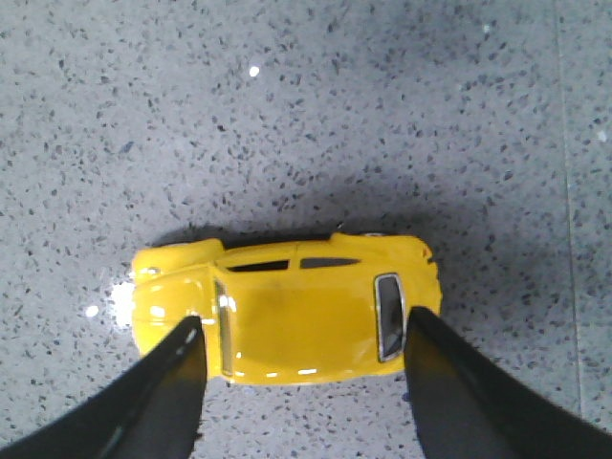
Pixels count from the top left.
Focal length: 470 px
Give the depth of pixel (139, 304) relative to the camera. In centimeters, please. around 15.3 centimeters
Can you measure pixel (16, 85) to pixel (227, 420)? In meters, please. around 0.145 meters
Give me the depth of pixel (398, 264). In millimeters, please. around 146 millimeters
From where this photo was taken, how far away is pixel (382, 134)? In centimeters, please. around 16.8 centimeters
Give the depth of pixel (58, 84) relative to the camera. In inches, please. around 6.7 inches
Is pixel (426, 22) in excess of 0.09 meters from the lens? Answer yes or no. yes
